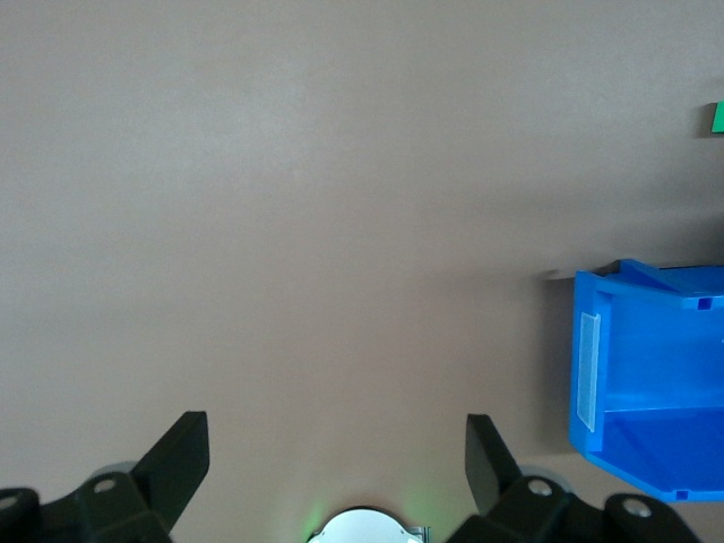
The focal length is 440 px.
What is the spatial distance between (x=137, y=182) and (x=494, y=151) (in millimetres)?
467

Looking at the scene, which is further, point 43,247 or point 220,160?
point 43,247

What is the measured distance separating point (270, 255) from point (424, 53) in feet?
1.040

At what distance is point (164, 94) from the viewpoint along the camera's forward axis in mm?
549

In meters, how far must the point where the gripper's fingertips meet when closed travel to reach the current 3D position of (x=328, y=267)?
0.437

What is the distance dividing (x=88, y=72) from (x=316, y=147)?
302 millimetres

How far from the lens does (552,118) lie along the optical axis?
524 mm

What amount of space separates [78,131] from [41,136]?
5.3 cm

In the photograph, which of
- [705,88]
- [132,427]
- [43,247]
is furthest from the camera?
[132,427]

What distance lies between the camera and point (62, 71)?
1.807ft

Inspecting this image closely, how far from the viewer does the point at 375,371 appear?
0.629 meters

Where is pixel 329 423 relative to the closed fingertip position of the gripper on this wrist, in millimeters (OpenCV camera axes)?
(-43, 159, 493)

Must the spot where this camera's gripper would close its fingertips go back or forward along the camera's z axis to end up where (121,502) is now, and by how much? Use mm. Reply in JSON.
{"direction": "back", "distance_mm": 64}

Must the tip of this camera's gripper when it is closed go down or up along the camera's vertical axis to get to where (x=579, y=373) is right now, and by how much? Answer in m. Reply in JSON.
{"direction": "down", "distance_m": 0.063}

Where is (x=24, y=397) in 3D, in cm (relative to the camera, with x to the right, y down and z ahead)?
(-53.6, 19.1, 68.4)

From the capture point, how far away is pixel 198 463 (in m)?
0.145

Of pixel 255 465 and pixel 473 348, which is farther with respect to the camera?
pixel 255 465

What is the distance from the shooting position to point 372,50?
519mm

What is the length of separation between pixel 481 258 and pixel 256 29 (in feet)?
1.300

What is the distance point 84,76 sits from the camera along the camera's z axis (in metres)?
0.550

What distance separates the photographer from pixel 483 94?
1.716 ft

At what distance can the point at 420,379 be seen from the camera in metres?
0.627

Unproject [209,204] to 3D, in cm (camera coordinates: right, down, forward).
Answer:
(-20.7, -9.6, 58.3)

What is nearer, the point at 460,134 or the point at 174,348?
the point at 460,134

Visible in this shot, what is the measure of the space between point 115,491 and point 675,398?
2.345 ft

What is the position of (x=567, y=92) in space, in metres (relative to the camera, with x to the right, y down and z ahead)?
(0.240, -0.218, 0.515)

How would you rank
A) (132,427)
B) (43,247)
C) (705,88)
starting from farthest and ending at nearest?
(132,427), (43,247), (705,88)
